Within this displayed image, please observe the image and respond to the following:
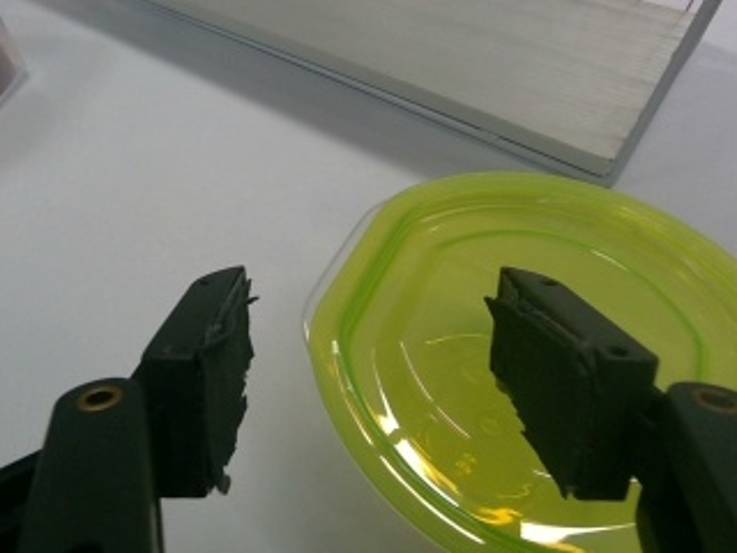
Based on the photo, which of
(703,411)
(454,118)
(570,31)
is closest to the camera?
(703,411)

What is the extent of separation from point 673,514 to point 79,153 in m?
0.278

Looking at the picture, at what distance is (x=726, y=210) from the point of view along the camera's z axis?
23.0cm

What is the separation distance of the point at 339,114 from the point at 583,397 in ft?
0.734

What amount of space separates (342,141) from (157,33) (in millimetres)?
165

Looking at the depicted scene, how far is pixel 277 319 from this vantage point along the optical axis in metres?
0.193

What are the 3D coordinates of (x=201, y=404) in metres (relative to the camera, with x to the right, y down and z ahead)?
(-0.023, 0.018, 0.067)

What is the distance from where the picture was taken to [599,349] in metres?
0.074

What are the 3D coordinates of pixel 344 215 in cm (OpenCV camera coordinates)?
(-1.1, -2.7, 22.5)

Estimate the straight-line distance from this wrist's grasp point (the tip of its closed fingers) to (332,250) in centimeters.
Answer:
10.3

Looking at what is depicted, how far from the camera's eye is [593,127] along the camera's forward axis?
0.776ft

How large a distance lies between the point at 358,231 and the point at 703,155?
0.563 ft

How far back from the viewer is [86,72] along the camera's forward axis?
28.7 cm

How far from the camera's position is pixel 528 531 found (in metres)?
0.140

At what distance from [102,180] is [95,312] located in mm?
78

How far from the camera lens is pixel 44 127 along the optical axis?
25.7 cm

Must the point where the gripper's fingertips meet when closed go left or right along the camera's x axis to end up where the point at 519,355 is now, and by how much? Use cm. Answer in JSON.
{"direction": "right", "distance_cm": 2.7}

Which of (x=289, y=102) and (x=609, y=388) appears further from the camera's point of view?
(x=289, y=102)

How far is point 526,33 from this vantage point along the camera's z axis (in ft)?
0.937

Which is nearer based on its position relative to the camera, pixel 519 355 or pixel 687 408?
pixel 687 408

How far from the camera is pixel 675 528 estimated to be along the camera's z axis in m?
0.064

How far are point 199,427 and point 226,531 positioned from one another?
10.2 cm

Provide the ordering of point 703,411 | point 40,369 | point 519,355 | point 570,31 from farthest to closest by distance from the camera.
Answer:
point 570,31
point 40,369
point 519,355
point 703,411

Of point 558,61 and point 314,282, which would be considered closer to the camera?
point 314,282

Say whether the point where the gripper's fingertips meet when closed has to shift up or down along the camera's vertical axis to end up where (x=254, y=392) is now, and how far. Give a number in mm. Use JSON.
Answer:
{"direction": "down", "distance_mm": 35}

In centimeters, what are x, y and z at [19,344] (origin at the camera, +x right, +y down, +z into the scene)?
(-13.6, 2.7, 18.4)

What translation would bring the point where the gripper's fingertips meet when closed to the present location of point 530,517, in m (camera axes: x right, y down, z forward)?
(0.045, 0.061, 0.030)
